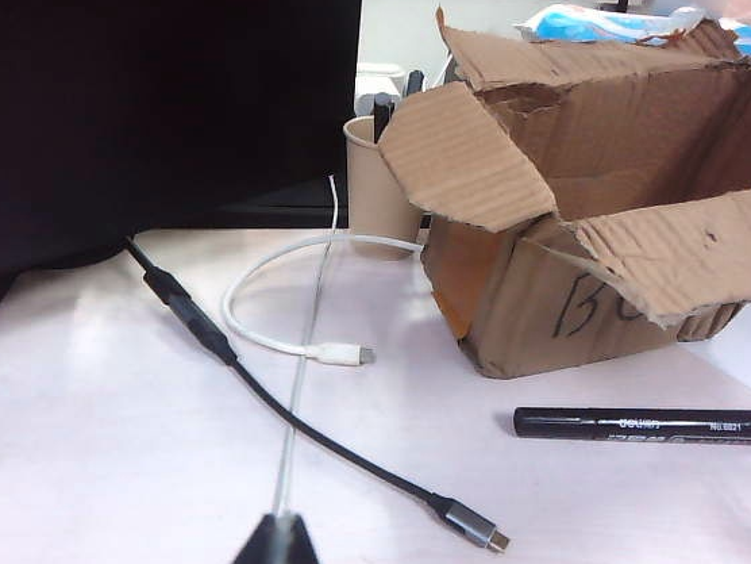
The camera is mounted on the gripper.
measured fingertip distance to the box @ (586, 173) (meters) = 0.355
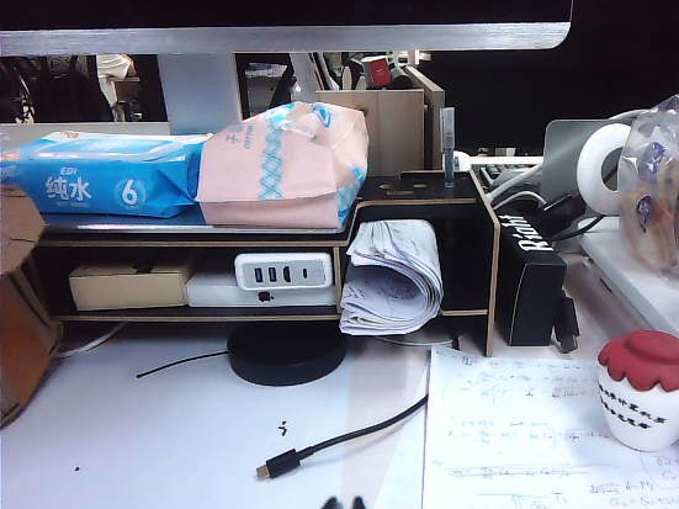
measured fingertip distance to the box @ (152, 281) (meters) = 0.424
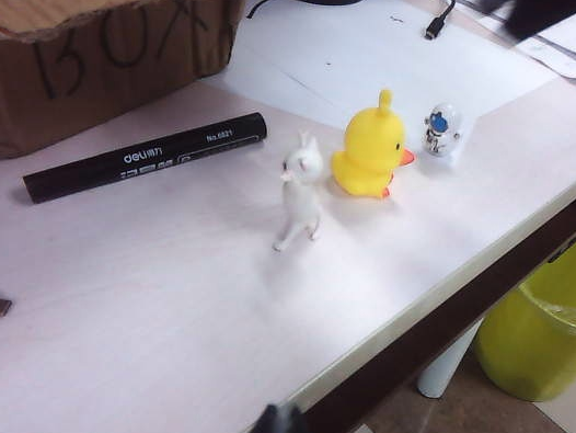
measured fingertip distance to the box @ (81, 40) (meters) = 0.267
